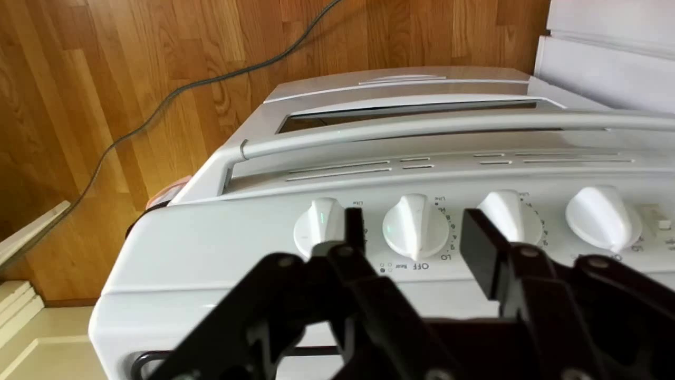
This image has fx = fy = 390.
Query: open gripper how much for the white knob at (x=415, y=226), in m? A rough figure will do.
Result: The real width of the white knob at (x=415, y=226) is roughly 0.05 m.
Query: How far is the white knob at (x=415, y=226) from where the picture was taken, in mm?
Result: The distance from the camera to the white knob at (x=415, y=226) is 287 mm.
